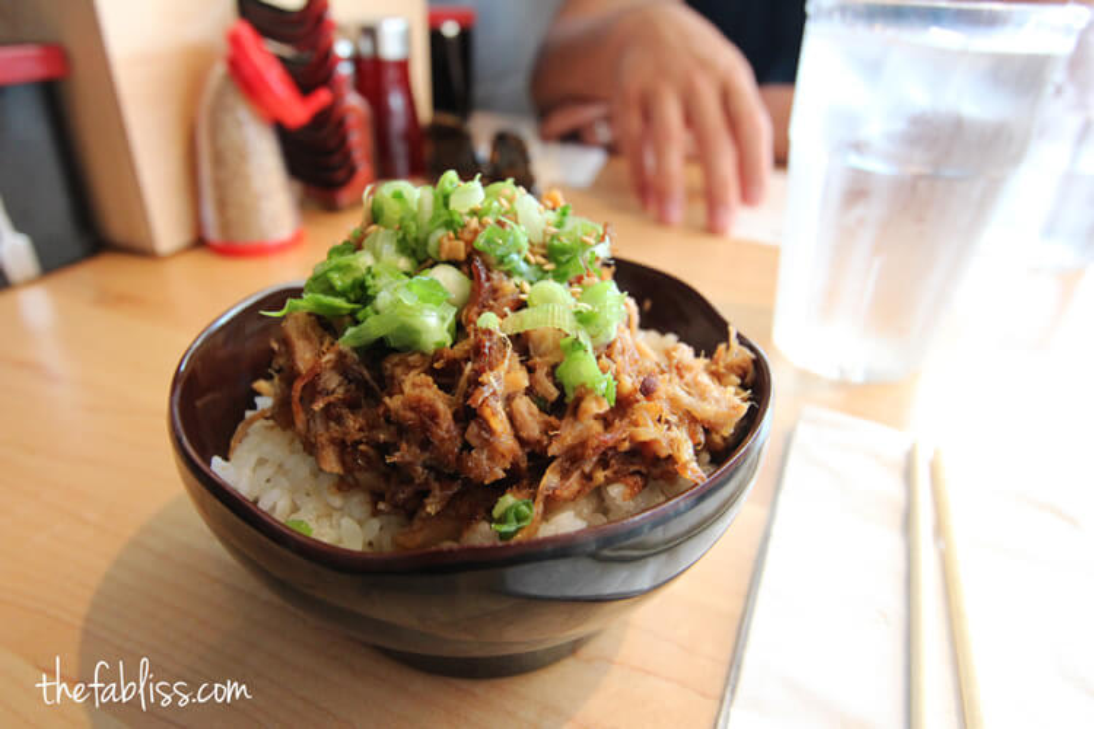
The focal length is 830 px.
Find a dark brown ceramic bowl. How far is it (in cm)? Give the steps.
Pixel: (457, 581)
Opposite edges: (190, 493), (715, 537)
Span in the image = √((715 − 190)² + (537 − 493)²) = 527 px
True span ≈ 11.3 cm
Distance from the camera = focal length × true span ÷ span in the image = 830 × 11.3 ÷ 527 = 17.8 cm
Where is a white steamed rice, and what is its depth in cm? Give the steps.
Pixel: (368, 528)
Opposite edges: (215, 471), (692, 484)
Span in the image = √((692 − 215)² + (484 − 471)²) = 477 px
True span ≈ 12.2 cm
Distance from the camera = focal length × true span ÷ span in the image = 830 × 12.2 ÷ 477 = 21.2 cm
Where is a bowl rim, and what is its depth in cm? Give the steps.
Pixel: (461, 551)
Opposite edges: (199, 481), (750, 481)
Span in the image = 750 − 199 = 551 px
True span ≈ 11.2 cm
Distance from the camera = focal length × true span ÷ span in the image = 830 × 11.2 ÷ 551 = 16.9 cm
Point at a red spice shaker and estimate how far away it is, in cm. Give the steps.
Pixel: (391, 98)
Opposite edges: (379, 21), (403, 177)
Span in the image = √((403 − 379)² + (177 − 21)²) = 158 px
True span ≈ 10.5 cm
Distance from the camera = focal length × true span ÷ span in the image = 830 × 10.5 ÷ 158 = 55.2 cm
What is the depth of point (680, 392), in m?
0.216
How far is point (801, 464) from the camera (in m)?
0.289
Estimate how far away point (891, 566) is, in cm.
25.0
